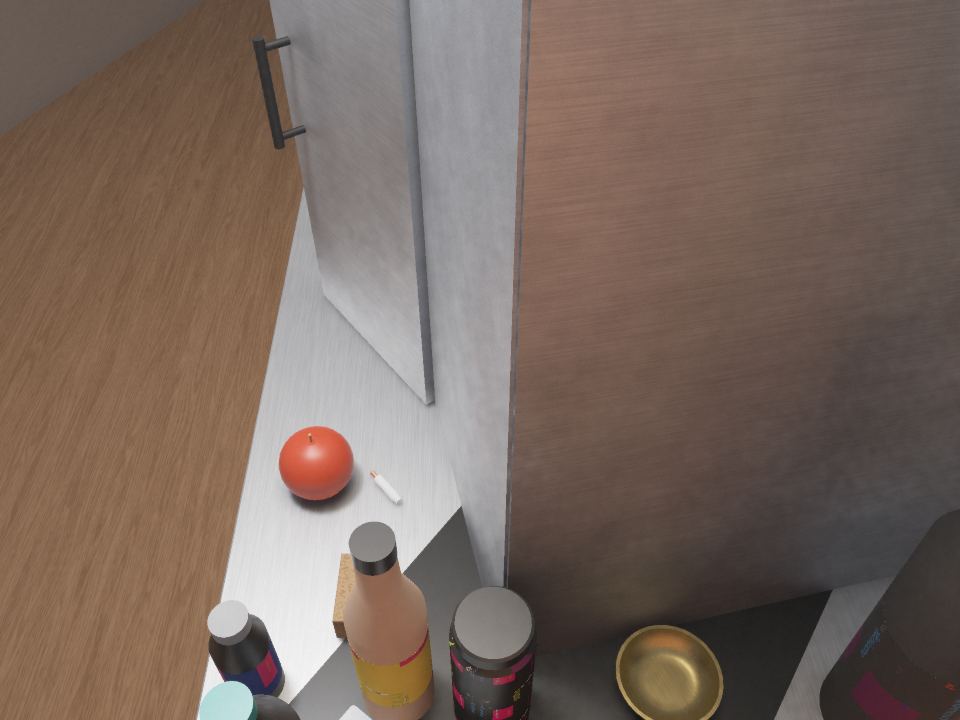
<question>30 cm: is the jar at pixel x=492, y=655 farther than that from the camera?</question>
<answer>yes</answer>
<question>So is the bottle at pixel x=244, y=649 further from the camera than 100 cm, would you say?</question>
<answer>no</answer>
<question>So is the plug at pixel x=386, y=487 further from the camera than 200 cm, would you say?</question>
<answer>no</answer>
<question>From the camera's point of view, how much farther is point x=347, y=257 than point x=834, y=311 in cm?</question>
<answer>44.0 cm</answer>
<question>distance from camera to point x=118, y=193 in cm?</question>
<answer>278.3 cm</answer>
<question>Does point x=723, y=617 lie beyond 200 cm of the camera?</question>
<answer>no</answer>
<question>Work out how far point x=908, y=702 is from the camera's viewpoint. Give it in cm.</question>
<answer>57.3 cm</answer>
